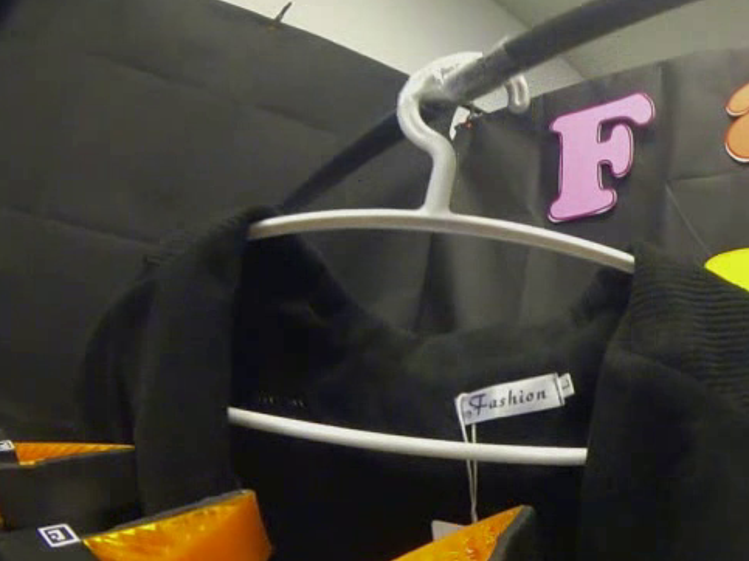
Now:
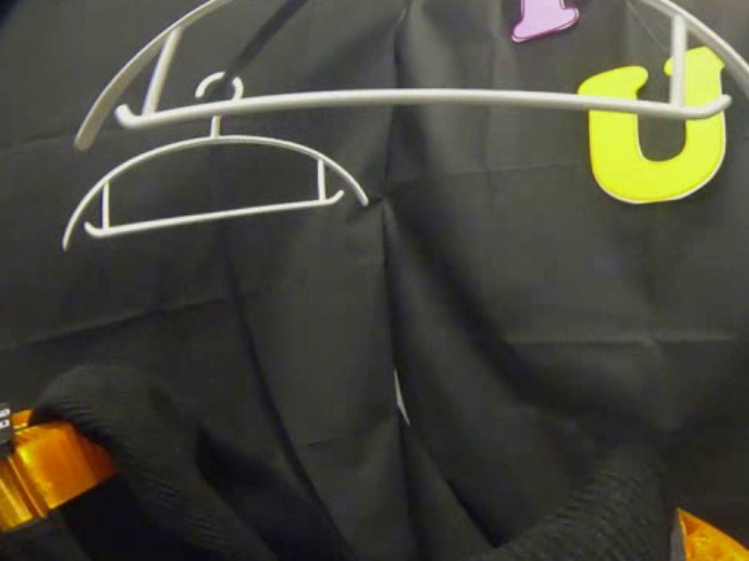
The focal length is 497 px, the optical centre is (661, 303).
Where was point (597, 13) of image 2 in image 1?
[636, 197]
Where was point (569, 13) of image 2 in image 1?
[607, 195]
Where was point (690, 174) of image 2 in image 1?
hidden
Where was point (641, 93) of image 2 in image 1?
hidden
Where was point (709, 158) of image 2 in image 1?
hidden
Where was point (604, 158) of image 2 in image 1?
hidden
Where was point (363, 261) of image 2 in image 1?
hidden
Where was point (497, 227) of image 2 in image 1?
hidden
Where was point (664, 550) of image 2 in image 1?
on the gripper
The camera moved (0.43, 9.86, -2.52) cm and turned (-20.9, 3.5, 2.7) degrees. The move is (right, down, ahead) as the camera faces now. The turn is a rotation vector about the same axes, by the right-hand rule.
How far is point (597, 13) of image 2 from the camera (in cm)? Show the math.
Same point in image 1: (636, 197)
Lens distortion: too large to triangulate
Depth by eye ≈ 84.2 cm
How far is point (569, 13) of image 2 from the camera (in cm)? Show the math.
Same point in image 1: (607, 195)
Lens distortion: too large to triangulate
Depth by eye ≈ 86.2 cm
